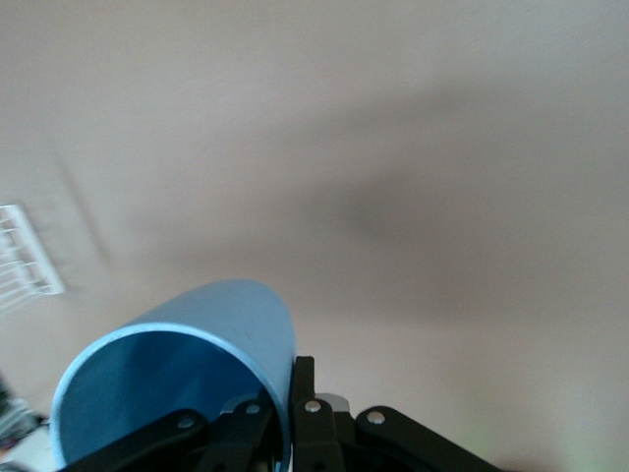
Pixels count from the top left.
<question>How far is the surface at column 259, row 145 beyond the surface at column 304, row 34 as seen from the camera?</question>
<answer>0.084 m</answer>
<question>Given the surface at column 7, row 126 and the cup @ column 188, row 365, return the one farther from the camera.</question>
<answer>The surface at column 7, row 126</answer>
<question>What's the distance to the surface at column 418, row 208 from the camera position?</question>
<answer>0.450 m</answer>
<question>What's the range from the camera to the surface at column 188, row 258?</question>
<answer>0.671 m</answer>
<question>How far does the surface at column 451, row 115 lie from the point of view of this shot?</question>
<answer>0.392 m</answer>
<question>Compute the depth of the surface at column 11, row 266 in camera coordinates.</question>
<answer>0.979 m</answer>
